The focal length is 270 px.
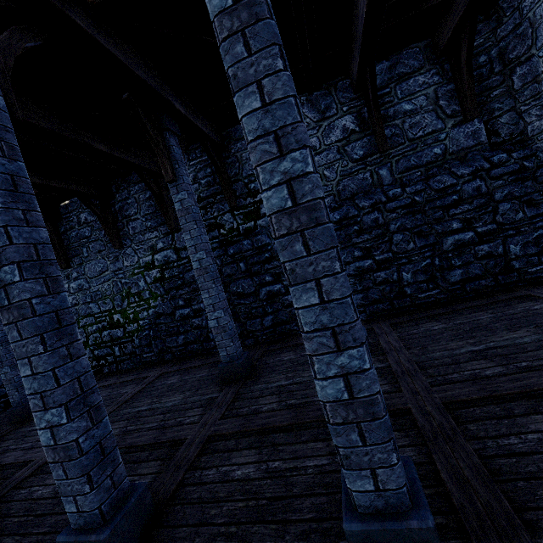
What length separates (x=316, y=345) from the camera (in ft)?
5.53

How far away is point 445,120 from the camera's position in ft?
20.8

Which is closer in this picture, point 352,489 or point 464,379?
point 352,489

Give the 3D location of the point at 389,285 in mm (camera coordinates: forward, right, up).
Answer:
(6531, 2847, -337)

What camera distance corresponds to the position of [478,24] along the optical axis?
6.02m

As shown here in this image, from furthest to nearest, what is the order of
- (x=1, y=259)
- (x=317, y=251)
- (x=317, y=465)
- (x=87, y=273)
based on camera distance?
(x=87, y=273) → (x=317, y=465) → (x=1, y=259) → (x=317, y=251)

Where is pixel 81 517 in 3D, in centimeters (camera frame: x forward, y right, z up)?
(229, -160, -208)

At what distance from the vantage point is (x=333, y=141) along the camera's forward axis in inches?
273

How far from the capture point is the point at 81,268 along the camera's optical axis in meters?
9.23

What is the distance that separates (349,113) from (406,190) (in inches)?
94.4

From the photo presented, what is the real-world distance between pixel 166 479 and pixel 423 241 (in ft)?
21.4

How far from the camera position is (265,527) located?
2258mm

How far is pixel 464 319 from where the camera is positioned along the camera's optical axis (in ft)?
16.8

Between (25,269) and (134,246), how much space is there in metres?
6.90

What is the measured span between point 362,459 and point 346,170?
259 inches

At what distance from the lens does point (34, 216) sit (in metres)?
2.41

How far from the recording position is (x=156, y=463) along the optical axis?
3.55 meters

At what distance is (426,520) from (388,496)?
22 centimetres

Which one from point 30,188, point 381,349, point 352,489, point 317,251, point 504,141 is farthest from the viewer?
point 504,141

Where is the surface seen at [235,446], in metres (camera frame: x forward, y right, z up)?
(3.41, -0.45, -2.20)

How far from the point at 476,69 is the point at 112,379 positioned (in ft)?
41.5

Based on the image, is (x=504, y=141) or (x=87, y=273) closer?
(x=504, y=141)
